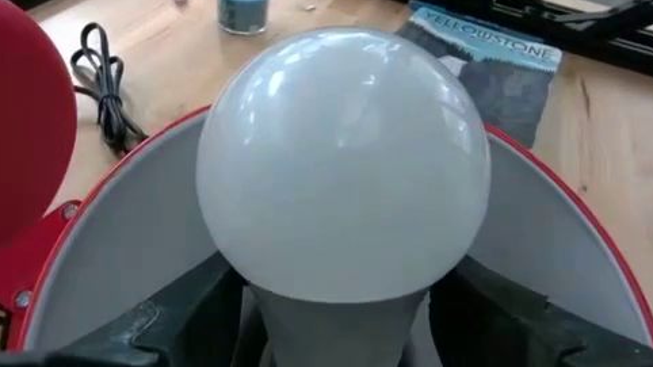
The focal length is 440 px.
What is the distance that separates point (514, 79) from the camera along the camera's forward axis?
1.128 ft

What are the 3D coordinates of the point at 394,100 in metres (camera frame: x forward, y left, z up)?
(0.069, -0.011, 0.013)

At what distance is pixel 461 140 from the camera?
2.76 inches

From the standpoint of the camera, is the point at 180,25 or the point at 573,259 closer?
the point at 573,259

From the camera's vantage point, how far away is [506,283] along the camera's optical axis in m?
0.084

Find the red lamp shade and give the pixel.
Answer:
(539, 228)

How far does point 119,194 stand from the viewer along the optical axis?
11.2 centimetres

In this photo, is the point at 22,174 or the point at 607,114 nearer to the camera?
the point at 22,174

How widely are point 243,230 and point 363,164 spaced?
0.85 inches

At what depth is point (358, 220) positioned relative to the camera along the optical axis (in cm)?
6.7

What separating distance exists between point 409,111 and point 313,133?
15 mm

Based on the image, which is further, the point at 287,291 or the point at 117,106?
the point at 117,106

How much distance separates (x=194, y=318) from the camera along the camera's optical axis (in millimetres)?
68

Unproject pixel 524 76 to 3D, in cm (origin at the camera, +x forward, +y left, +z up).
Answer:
(34.9, -15.2, 8.2)

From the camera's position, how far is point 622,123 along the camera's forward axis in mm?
344

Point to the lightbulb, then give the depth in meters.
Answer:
(343, 176), 0.066 meters

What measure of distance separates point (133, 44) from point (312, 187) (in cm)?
31.0

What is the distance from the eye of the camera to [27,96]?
17.4cm
